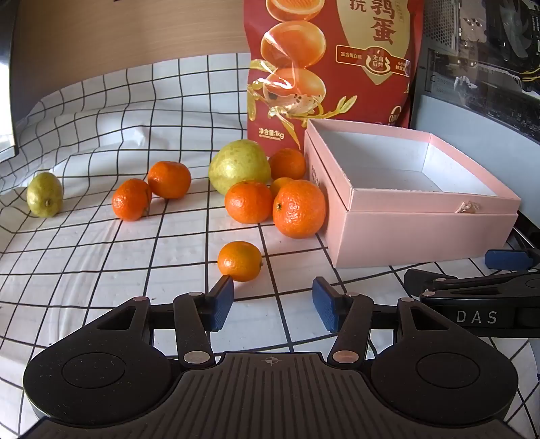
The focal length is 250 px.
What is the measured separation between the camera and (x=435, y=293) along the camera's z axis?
0.114m

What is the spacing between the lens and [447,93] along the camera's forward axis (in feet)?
1.059

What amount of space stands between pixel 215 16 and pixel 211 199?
30.7cm

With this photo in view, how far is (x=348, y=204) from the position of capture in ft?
0.510

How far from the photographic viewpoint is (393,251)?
177 mm

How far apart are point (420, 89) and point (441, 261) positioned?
1.061 ft

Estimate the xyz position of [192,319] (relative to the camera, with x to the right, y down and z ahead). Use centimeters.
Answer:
(-2.7, 3.3, 7.9)

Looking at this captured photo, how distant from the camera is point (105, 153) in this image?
30.0cm

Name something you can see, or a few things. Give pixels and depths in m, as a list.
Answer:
- checked cloth [101,243]: 0.204 m
- small orange [240,260]: 0.162 m

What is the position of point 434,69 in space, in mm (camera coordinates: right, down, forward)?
(294, -274, 318)

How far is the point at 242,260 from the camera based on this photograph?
6.39 inches

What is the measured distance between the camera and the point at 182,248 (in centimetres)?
20.4

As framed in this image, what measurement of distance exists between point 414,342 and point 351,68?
1.069 feet

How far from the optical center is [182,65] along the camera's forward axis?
0.332 metres

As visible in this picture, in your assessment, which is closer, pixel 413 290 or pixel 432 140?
pixel 413 290

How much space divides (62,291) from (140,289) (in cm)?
7.9

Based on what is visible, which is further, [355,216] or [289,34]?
[289,34]

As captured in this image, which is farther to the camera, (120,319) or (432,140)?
(432,140)
